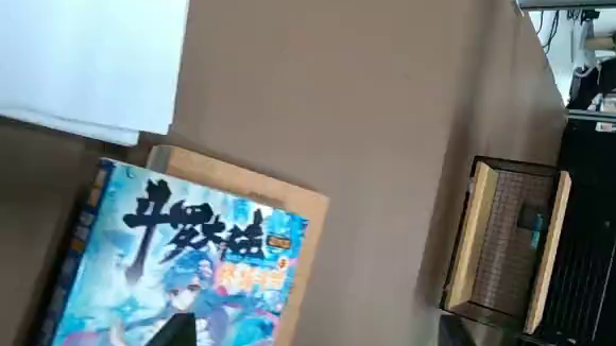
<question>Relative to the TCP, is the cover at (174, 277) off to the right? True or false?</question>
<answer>false</answer>
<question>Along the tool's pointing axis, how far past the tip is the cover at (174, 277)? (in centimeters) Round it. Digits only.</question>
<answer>7</answer>
